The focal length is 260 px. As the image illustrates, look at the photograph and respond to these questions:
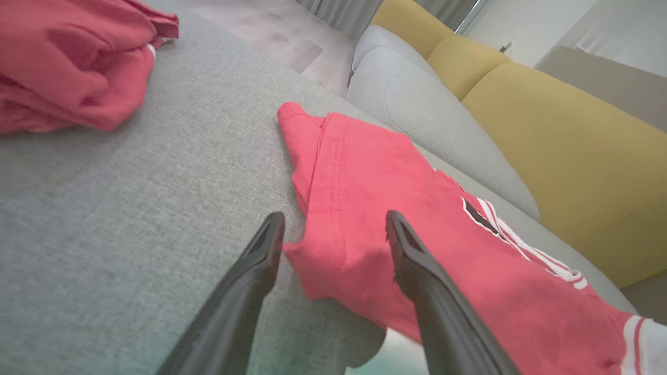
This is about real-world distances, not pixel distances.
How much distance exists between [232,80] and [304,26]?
8.454ft

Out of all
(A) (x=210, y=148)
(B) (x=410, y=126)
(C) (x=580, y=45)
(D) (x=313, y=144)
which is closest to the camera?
(A) (x=210, y=148)

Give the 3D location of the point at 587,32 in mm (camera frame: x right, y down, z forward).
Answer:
(1412, -931, 1323)

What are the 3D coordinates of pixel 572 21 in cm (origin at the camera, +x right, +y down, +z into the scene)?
(136.9, -102.6, 136.9)

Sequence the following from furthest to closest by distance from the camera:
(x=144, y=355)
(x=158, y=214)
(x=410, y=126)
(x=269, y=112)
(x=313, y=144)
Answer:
(x=410, y=126)
(x=269, y=112)
(x=313, y=144)
(x=158, y=214)
(x=144, y=355)

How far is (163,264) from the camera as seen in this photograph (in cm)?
10.3

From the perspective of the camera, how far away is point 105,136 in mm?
123

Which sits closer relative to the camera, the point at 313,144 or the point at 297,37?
the point at 313,144

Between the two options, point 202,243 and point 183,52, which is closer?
point 202,243

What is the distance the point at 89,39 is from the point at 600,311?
392mm

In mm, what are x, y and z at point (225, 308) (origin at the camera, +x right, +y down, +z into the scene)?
(-28, 28, 65)

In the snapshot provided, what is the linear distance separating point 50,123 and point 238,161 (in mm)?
83

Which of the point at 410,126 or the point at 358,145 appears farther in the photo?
the point at 410,126

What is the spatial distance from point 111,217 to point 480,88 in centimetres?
167.1

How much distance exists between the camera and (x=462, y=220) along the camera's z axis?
0.689ft

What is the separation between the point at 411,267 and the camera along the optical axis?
80 millimetres

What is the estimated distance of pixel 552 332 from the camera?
17.9 centimetres

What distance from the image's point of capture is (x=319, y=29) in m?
2.538

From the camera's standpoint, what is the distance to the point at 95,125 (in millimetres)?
112

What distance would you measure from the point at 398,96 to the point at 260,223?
0.645 metres

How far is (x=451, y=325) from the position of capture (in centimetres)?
6.1

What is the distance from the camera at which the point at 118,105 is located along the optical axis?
0.119 m

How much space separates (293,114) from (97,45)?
0.381 feet
